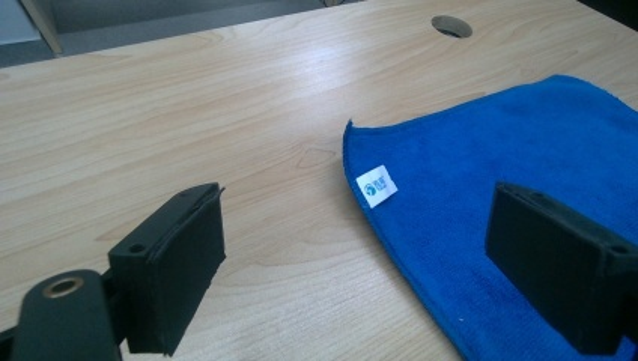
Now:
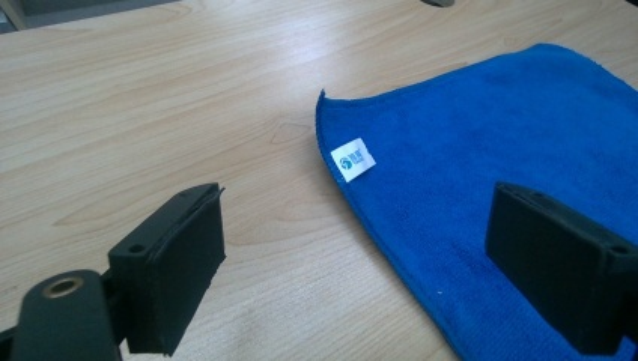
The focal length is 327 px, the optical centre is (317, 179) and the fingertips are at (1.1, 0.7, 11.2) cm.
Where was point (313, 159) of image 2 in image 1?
[338, 184]
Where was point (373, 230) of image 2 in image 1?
[396, 255]
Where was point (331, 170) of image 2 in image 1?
[356, 196]
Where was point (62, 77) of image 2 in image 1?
[105, 100]
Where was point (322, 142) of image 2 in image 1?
[348, 168]
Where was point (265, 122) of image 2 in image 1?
[292, 147]
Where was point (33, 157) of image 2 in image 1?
[78, 175]
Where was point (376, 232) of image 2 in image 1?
[399, 257]
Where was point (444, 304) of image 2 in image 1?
[466, 331]
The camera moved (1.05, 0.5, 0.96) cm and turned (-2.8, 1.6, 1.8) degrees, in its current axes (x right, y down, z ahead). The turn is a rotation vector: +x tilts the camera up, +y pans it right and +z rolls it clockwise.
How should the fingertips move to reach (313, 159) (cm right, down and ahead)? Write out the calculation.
Same point in image 1: (338, 184)
Lens distortion: small
Without the rotation = (338, 184) rotated by (2.8, -1.6, -1.8) degrees = (329, 168)
Parallax in x = 329 − 313 = 16 px
Pixels from centre = 329 − 317 = 12 px
Depth = (focal length × move right − pixels from centre × move ahead) / parallax = (327 × 1.05 − 12 × 0.96) / 16 = (343.35 − 11.52) / 16 = 331.83 / 16 = 20.7 cm
Right of the camera = (x − centre x) × depth / focal length = (313 − 317) × 20.7 / 327 = -0.3 cm
Down from the camera = (y − centre y) × depth / focal length = (159 − 179) × 20.7 / 327 = -1.3 cm
From the fingertips = (right, down, depth) − fingertips = (-0.3, -1.3, 20.7) − (1.1, 0.7, 11.2) = (-1.4, -2.0, 9.5) cm
Would the fingertips close on that exact spot? no
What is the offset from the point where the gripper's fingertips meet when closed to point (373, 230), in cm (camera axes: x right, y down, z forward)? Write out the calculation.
Same point in image 1: (396, 255)
Lens distortion: small
Without the rotation = (396, 255) rotated by (2.8, -1.6, -1.8) degrees = (388, 236)
Parallax in x = 388 − 373 = 15 px
Pixels from centre = 388 − 317 = 71 px
Depth = (focal length × move right − pixels from centre × move ahead) / parallax = (327 × 1.05 − 71 × 0.96) / 15 = (343.35 − 68.16) / 15 = 275.19 / 15 = 18.3 cm
Right of the camera = (x − centre x) × depth / focal length = (373 − 317) × 18.3 / 327 = 3.1 cm
Down from the camera = (y − centre y) × depth / focal length = (230 − 179) × 18.3 / 327 = 2.9 cm
From the fingertips = (right, down, depth) − fingertips = (3.1, 2.9, 18.3) − (1.1, 0.7, 11.2) = (2.0, 2.2, 7.1) cm
Would the fingertips close on that exact spot? no
